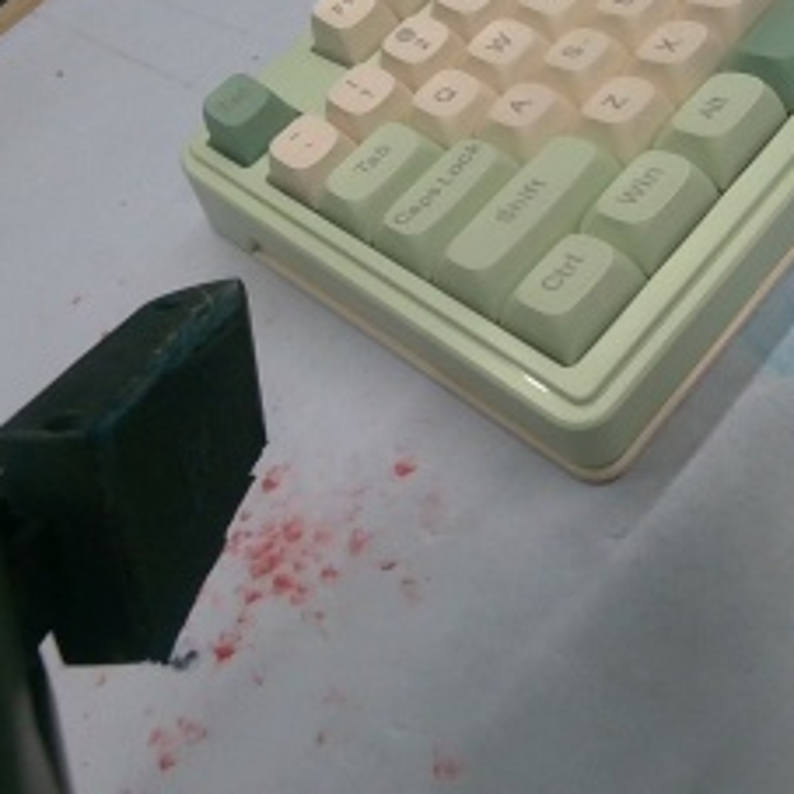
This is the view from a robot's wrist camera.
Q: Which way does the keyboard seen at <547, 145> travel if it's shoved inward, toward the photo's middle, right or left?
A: Left.
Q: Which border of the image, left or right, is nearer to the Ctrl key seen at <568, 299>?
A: Right.
